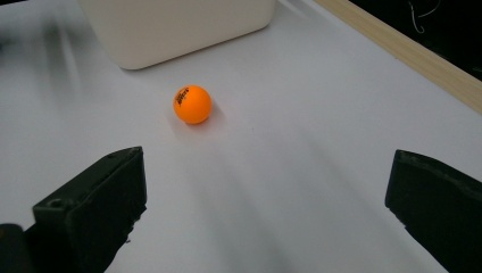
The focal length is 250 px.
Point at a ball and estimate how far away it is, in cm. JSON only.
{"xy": [192, 104], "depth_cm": 24.8}
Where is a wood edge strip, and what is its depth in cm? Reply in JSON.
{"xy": [409, 54], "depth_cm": 36.3}
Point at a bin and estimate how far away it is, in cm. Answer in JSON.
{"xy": [175, 26], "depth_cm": 29.5}
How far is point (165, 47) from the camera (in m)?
0.309
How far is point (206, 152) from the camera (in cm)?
25.1
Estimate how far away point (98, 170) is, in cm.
7.0
